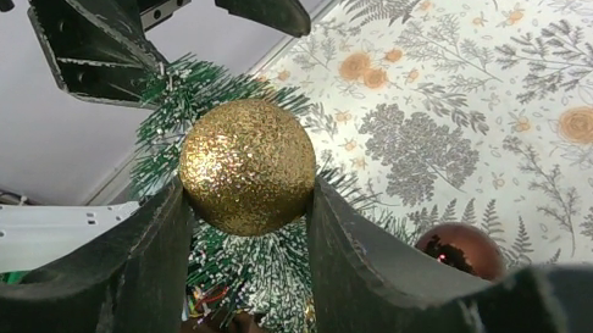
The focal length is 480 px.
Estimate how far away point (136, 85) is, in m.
0.241
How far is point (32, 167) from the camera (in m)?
0.813
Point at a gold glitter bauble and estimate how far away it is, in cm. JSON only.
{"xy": [248, 166], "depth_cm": 11.8}
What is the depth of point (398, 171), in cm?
55.4
